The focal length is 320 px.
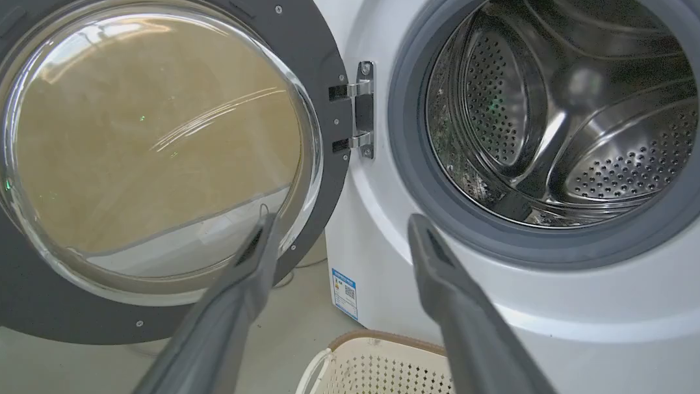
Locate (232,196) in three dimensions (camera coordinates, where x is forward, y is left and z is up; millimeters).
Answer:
(406, 152, 0)

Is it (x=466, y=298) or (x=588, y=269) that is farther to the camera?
(x=588, y=269)

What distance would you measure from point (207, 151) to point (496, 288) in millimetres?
412

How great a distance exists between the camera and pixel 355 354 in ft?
1.706

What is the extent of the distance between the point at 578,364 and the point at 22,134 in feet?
2.109

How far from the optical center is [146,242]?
14.34 inches

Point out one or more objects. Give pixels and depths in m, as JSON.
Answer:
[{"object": "blue sticker", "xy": [346, 292], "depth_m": 0.674}]

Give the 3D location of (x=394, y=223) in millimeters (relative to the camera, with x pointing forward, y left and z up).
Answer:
(526, -72, -45)

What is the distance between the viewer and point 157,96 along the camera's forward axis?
1.077 feet

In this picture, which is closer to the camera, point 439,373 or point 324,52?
point 324,52

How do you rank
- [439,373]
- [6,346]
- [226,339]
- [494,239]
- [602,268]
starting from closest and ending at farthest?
[226,339], [602,268], [494,239], [439,373], [6,346]

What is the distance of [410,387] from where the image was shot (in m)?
0.522

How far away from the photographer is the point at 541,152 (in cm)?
68.6

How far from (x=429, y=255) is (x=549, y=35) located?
0.695 meters

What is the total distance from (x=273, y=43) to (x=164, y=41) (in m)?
0.113

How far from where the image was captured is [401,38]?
40.6 cm

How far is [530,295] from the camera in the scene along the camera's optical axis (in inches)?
15.86

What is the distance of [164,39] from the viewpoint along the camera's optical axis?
1.028ft
